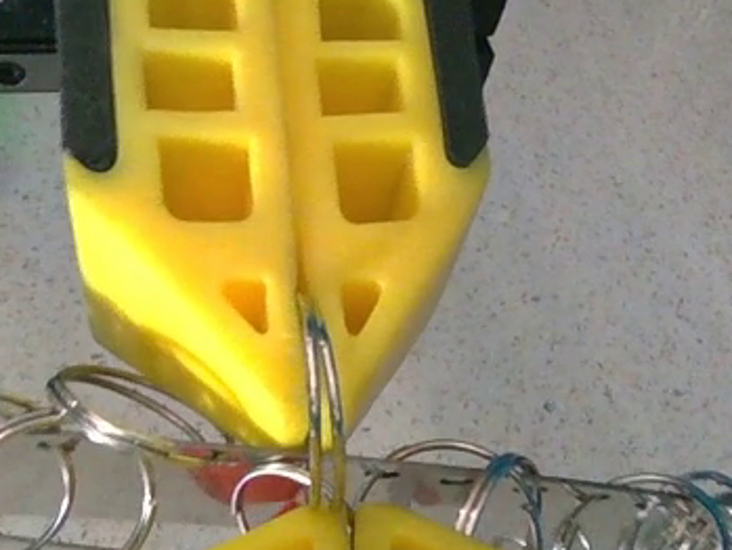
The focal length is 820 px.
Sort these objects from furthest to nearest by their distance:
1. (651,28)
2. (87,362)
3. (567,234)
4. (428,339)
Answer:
(651,28)
(567,234)
(428,339)
(87,362)

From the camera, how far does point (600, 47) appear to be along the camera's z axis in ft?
1.94

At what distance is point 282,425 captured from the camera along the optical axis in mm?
90

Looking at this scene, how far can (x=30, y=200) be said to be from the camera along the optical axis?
42.3 centimetres

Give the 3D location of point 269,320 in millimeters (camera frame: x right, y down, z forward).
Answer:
(-11, 5, 90)

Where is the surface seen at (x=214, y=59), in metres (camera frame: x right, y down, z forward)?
(-0.018, -0.026, 0.096)

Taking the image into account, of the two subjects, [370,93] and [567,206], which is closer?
[370,93]

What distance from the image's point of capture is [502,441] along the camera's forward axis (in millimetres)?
393

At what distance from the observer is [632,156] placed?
1.733ft

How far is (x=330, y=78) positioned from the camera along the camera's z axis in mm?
101

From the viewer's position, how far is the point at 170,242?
0.290 ft

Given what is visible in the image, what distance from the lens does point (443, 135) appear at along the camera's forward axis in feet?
0.33

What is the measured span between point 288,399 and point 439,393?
1.046 ft

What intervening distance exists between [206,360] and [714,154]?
1.710ft

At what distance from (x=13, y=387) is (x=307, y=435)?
12.32 inches

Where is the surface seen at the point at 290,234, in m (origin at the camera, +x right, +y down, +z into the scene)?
(-0.009, -0.005, 0.092)

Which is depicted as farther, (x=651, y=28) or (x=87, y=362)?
(x=651, y=28)

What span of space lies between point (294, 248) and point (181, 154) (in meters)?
0.02

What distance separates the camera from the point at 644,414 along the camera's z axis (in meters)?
0.42

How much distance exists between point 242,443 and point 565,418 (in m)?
0.33

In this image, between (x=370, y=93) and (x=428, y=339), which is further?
(x=428, y=339)

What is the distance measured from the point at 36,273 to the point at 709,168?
0.41 m

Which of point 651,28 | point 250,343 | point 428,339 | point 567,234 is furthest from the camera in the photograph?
point 651,28
